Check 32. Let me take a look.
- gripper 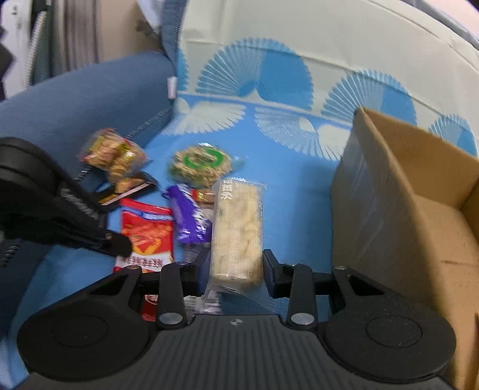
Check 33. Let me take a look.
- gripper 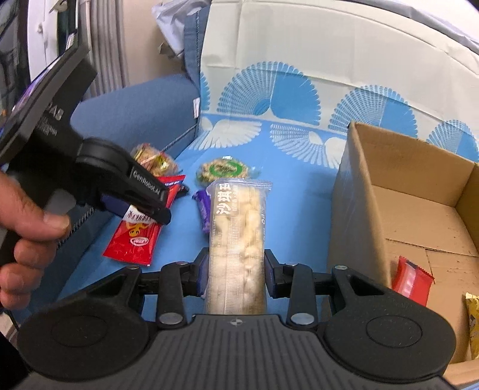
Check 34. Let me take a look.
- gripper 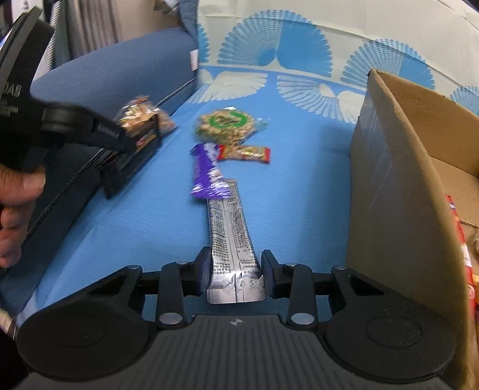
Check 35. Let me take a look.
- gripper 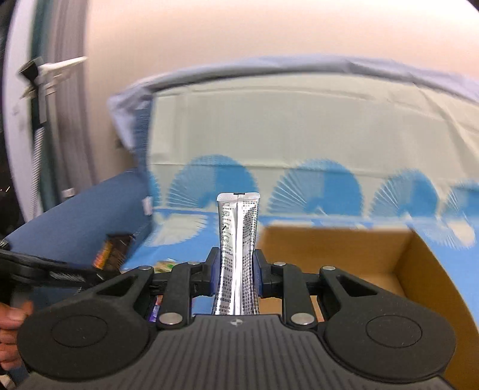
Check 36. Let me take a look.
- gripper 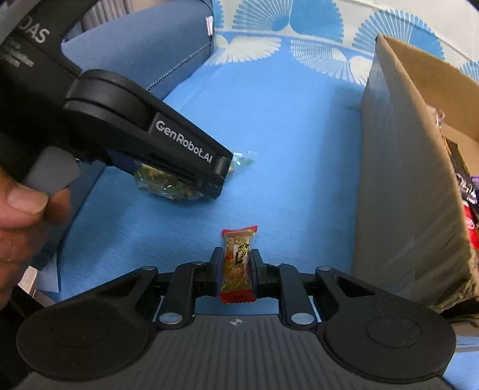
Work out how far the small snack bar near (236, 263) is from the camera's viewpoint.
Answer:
The small snack bar near (236, 263) sits about 12.9 cm away.
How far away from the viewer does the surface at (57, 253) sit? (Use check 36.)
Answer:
Looks like 19.2 cm.
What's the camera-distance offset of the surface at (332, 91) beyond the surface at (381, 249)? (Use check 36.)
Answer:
Around 21.7 cm, I think.
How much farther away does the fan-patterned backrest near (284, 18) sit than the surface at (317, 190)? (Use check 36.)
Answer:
The gap is 18.0 cm.
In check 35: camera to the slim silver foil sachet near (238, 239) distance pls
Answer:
Roughly 14.5 cm.
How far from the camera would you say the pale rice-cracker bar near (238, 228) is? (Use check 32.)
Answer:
It's 14.8 cm away.
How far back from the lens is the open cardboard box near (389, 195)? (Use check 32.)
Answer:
Its depth is about 12.1 cm.
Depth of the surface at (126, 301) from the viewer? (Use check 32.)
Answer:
About 6.2 cm from the camera.
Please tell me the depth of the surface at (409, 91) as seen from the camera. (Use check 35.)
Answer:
47.1 cm from the camera.
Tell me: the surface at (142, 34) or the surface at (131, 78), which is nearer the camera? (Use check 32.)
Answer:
Going with the surface at (131, 78).
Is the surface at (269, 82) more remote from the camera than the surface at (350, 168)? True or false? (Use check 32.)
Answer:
True.
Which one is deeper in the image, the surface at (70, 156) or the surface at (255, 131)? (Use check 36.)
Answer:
The surface at (255, 131).
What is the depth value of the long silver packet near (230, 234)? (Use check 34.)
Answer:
It's 15.4 cm away.
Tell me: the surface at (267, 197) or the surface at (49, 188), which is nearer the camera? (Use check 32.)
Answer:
Closer: the surface at (49, 188)
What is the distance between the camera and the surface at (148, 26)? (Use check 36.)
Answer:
I'd say 27.2 cm.
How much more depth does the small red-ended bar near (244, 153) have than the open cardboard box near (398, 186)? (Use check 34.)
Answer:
Roughly 17.5 cm farther from the camera.
